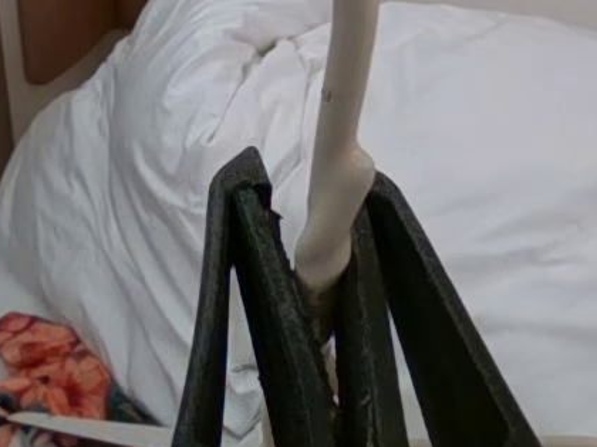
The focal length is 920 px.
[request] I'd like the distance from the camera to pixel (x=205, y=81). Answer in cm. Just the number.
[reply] 100.3
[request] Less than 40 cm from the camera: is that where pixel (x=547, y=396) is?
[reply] No.
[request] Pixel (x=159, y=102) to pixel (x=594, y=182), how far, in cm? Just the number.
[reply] 46.6
